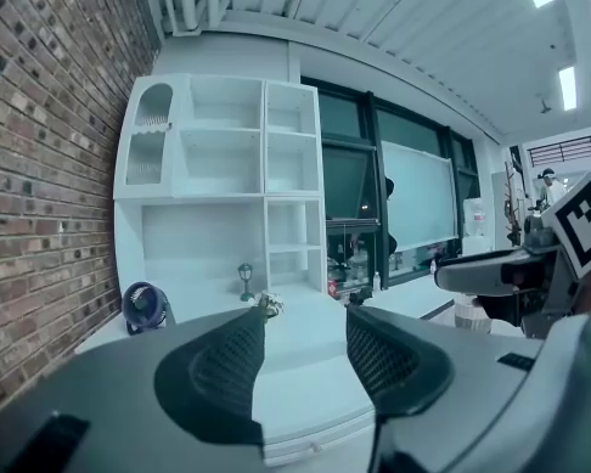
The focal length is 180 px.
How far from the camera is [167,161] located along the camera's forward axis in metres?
0.682

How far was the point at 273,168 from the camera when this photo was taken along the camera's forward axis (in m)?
1.059

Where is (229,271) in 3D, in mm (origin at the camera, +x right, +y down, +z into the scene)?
(-397, 216, 1080)

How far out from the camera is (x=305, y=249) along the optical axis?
892 millimetres

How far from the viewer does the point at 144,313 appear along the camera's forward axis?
498 mm

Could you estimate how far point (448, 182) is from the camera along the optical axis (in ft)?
7.122

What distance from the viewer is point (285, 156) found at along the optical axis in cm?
106.9

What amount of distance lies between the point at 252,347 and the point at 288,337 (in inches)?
21.74

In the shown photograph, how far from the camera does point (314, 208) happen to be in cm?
94.7

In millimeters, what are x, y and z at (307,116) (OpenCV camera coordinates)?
(64, -713, 954)

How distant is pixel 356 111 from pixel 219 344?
234.3 centimetres

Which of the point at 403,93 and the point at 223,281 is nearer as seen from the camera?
the point at 223,281

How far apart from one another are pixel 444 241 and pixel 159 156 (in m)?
3.253

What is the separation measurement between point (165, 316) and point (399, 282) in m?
2.062

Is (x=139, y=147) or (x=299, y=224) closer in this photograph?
(x=139, y=147)

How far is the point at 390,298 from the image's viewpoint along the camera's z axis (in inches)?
63.74

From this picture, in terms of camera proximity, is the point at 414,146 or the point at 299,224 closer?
the point at 299,224

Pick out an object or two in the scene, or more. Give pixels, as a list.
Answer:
- drawer (314, 446)
